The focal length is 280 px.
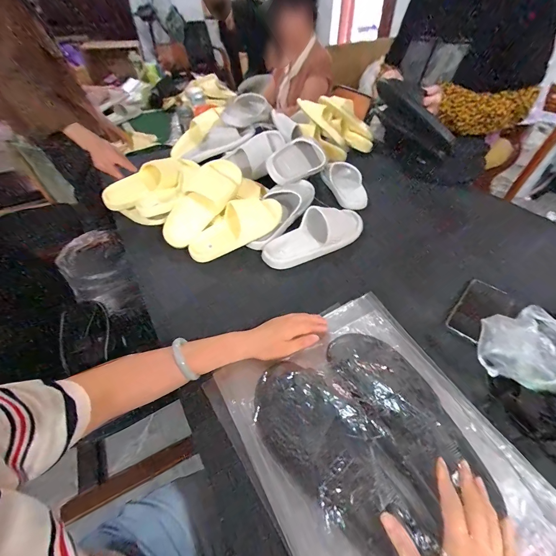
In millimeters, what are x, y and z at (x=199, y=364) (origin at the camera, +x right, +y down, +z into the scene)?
(-121, 134, 439)

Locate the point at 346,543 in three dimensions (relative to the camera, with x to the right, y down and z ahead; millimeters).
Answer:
(76, 294, 316)

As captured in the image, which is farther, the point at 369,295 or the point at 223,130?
the point at 223,130

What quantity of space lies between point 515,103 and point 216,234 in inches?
35.68

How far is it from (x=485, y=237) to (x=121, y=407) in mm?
1089

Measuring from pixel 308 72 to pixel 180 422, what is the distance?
6.397 feet

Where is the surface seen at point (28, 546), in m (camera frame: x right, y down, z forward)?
(-0.192, 0.207, 0.220)

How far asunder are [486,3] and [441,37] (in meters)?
0.114

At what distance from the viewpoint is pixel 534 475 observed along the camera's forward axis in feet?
1.120

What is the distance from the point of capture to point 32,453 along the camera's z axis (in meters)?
0.271

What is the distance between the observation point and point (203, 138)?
0.923m

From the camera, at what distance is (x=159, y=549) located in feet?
1.400

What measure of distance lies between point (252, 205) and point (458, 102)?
64.5cm

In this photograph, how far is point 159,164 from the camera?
0.744 meters

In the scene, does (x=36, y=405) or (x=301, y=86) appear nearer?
(x=36, y=405)

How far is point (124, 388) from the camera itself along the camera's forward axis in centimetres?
40.9

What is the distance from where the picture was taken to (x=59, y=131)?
77.7 cm

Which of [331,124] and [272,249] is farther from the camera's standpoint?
[331,124]

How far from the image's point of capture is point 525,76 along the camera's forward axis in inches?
32.74

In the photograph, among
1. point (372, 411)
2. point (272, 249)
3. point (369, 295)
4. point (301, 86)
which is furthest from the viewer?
point (301, 86)

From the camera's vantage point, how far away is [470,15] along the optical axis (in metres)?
0.797

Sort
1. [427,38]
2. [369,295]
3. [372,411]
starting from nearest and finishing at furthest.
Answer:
[372,411] < [369,295] < [427,38]

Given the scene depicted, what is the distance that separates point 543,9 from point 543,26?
0.122ft
